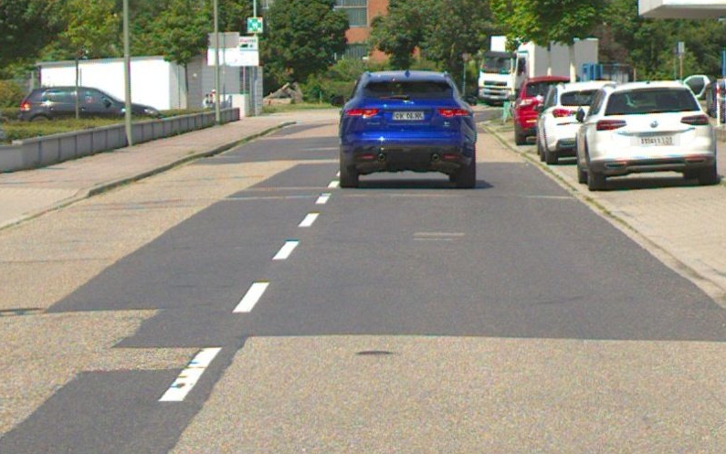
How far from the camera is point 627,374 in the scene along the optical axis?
56.9 ft

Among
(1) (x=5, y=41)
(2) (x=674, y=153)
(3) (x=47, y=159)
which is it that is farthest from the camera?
(1) (x=5, y=41)

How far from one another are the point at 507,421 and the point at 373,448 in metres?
1.36

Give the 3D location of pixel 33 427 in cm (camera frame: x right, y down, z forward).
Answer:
(-156, 94, 1485)

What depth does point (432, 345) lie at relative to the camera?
62.4 ft

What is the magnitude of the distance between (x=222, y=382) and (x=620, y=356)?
9.22 ft

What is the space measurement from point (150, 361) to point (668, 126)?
25.7 metres

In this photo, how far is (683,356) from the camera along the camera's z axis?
18.4m

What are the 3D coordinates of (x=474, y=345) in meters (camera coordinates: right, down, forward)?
(0.67, 0.71, 18.97)

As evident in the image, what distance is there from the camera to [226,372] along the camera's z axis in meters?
17.5

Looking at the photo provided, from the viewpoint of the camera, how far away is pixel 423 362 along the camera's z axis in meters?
18.0

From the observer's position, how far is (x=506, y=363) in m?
17.8

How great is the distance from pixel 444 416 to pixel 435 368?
7.90ft

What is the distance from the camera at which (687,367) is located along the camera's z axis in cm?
1780

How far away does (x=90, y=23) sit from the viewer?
65998 mm

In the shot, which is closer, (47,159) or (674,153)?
(674,153)

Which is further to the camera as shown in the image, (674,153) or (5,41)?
(5,41)

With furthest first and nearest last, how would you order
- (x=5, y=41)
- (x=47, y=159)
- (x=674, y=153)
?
(x=5, y=41) > (x=47, y=159) > (x=674, y=153)

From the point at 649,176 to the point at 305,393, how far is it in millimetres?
27882

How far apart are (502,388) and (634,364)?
176cm

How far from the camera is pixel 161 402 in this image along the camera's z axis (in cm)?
1583

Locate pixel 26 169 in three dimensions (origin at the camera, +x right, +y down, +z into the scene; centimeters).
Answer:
(-563, -96, 5259)
